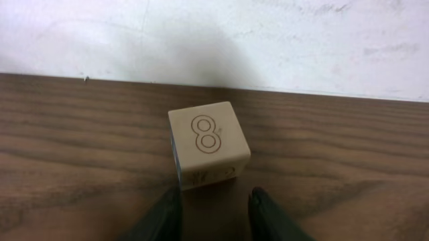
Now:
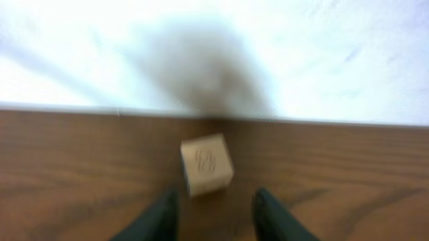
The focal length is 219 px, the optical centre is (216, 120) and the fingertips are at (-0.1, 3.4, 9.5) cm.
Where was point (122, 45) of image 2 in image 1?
out of view
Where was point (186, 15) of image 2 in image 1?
out of view
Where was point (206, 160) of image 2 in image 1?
[208, 132]
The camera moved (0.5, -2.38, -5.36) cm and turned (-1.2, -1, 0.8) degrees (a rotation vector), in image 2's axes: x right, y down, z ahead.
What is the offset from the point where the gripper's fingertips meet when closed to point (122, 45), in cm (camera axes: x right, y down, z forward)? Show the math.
In image 1: out of view, so can't triangulate
Estimated depth ≈ 13.7 cm
Right of the camera = (x - centre x) · depth / focal length = (122 - 216) · 13.7 / 219 = -5.9 cm
Down from the camera = (y - centre y) · depth / focal length = (45 - 120) · 13.7 / 219 = -4.7 cm
From the fingertips = (right, down, depth) - fingertips = (-5.9, -4.7, 13.7) - (-0.1, 3.4, 9.5) = (-5.8, -8.1, 4.2) cm
Is that point where the fingertips would close? no
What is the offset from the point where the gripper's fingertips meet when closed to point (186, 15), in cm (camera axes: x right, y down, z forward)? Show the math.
In image 1: out of view, so can't triangulate
Estimated depth ≈ 12.1 cm
Right of the camera = (x - centre x) · depth / focal length = (186 - 216) · 12.1 / 219 = -1.7 cm
Down from the camera = (y - centre y) · depth / focal length = (15 - 120) · 12.1 / 219 = -5.8 cm
From the fingertips = (right, down, depth) - fingertips = (-1.7, -5.8, 12.1) - (-0.1, 3.4, 9.5) = (-1.6, -9.2, 2.6) cm
Is that point where the fingertips would close? no
